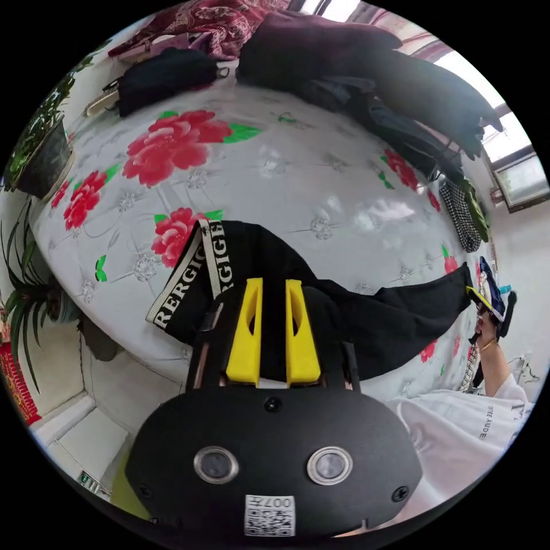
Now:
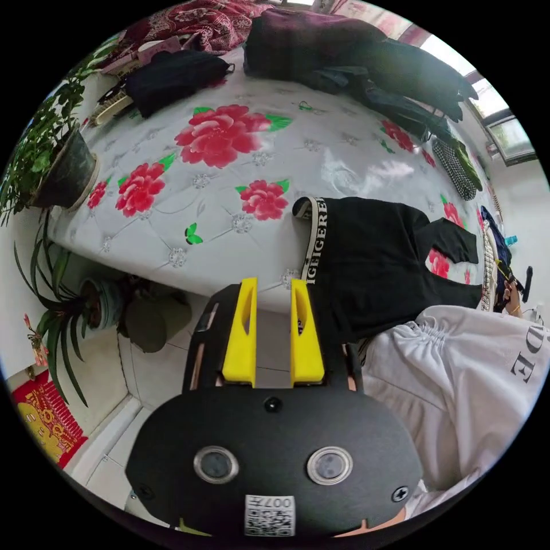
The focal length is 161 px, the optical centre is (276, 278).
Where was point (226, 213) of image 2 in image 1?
[134, 250]
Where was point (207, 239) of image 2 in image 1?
[110, 279]
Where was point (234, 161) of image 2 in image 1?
[166, 179]
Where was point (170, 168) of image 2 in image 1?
[110, 180]
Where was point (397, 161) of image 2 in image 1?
[396, 200]
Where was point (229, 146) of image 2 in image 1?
[169, 160]
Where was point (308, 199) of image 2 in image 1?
moved
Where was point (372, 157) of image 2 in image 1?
[362, 190]
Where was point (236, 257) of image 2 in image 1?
[133, 311]
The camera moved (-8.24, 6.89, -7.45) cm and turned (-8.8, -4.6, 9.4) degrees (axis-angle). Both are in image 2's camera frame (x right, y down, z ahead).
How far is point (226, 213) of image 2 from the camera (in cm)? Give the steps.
Match in image 1: (134, 250)
Lens distortion: too large to triangulate
Depth ≈ 22.4 cm
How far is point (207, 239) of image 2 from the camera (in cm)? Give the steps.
Match in image 1: (110, 279)
Lens distortion: too large to triangulate
Depth ≈ 22.0 cm
